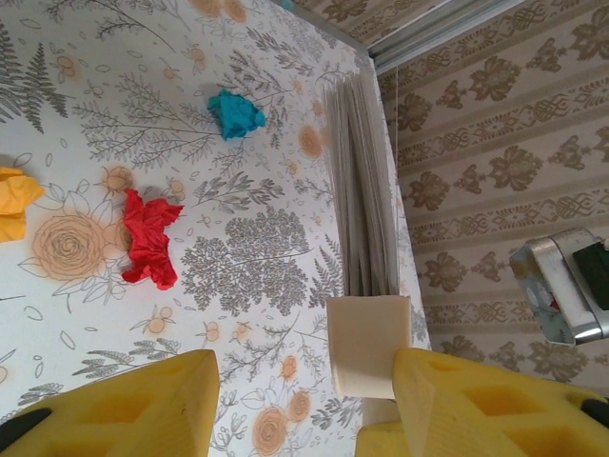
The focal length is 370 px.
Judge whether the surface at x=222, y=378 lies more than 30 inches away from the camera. No.
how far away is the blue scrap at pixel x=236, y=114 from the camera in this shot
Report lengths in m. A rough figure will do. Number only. 0.33
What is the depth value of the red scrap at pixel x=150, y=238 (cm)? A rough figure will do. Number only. 25
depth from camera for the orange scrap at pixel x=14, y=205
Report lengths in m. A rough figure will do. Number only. 0.20
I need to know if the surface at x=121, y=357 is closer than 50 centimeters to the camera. Yes.
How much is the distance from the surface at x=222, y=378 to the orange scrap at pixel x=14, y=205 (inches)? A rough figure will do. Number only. 7
